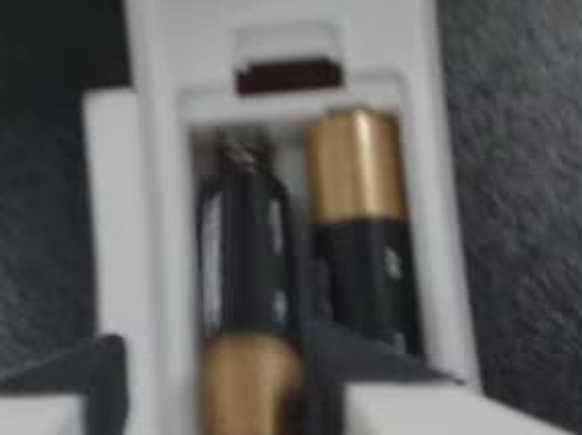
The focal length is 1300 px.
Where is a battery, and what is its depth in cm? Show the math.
Position in the image: (253, 368)
Edge pixels: (201, 326), (299, 321)
Size in the image = sqrt((299 - 201)**2 + (326 - 321)**2) = 98 px
Physical size ~ 1.3 cm
Depth = focal length * physical size / size in the image = 1300 * 1.3 / 98 = 17.2 cm
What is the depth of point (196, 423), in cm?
17.4
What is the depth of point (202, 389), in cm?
17.4
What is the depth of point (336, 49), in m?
0.18
